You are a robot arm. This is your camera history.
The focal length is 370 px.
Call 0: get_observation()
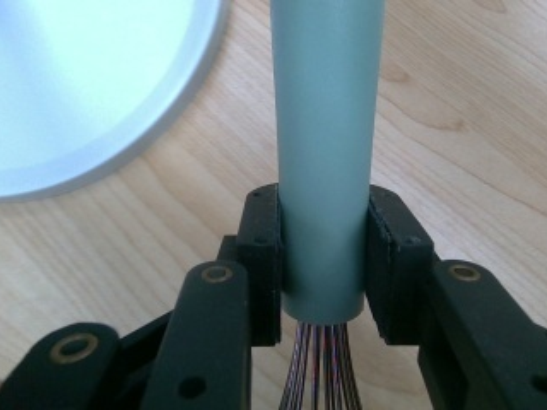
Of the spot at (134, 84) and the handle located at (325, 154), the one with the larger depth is the spot at (134, 84).
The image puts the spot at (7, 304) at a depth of 0.176 m.
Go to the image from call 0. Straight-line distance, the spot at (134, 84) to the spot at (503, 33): 0.172 m.
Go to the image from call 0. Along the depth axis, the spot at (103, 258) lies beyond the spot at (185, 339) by 0.117 m.
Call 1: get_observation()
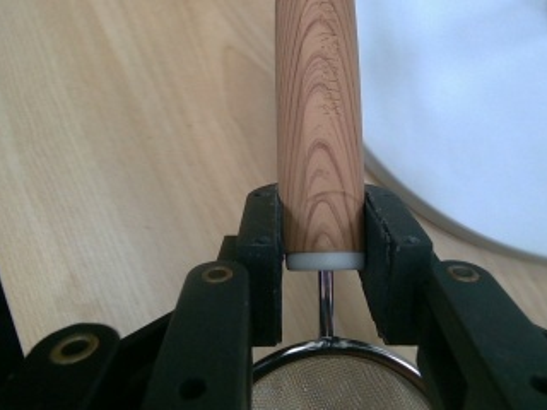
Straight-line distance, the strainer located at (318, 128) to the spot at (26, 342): 0.142 m.
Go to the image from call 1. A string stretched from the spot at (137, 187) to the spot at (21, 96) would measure 0.074 m.
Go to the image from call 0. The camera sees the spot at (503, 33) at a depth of 0.166 m.
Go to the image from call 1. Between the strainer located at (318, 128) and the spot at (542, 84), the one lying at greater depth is the spot at (542, 84).
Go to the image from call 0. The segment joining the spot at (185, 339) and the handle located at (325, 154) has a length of 0.047 m.
